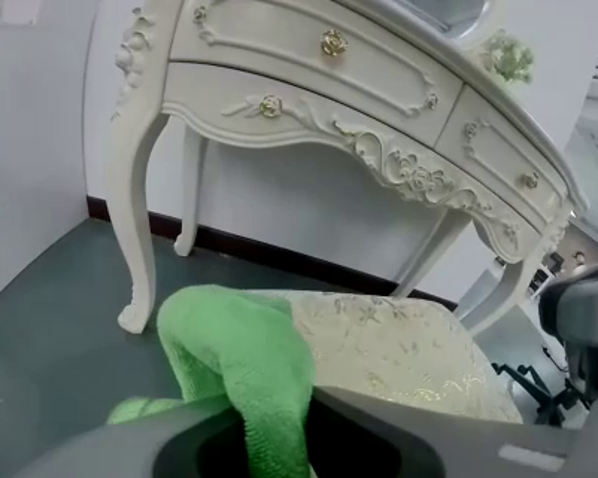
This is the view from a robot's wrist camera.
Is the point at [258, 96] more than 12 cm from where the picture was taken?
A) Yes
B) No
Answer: A)
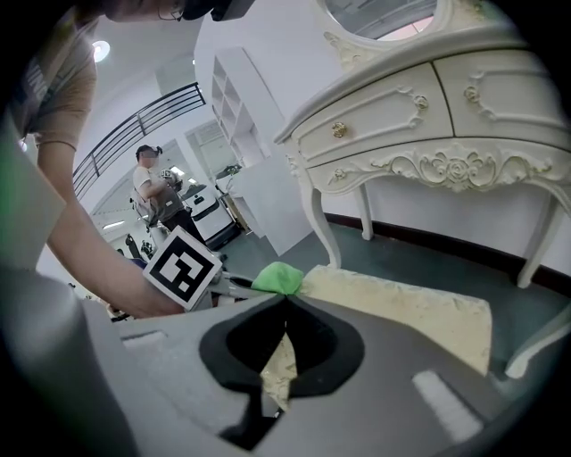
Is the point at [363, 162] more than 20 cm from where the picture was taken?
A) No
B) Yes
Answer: B)
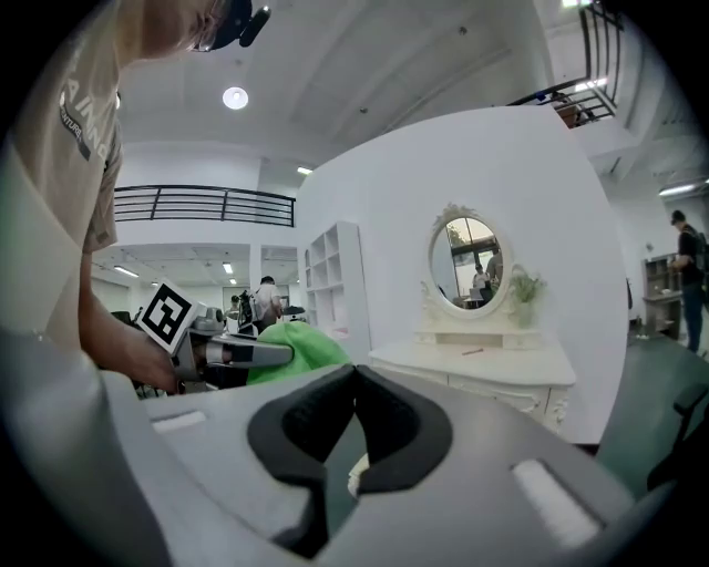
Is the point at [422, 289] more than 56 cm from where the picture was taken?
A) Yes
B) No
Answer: A)
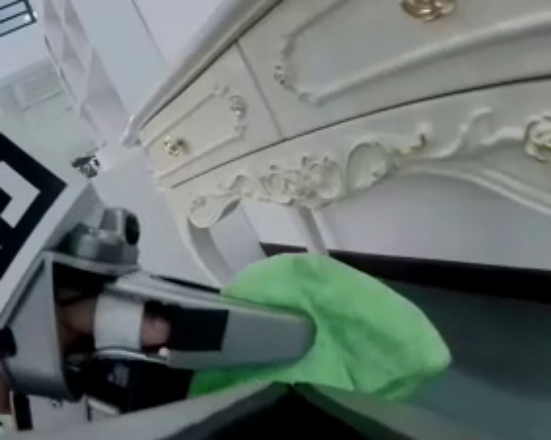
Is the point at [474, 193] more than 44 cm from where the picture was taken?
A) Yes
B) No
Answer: A)
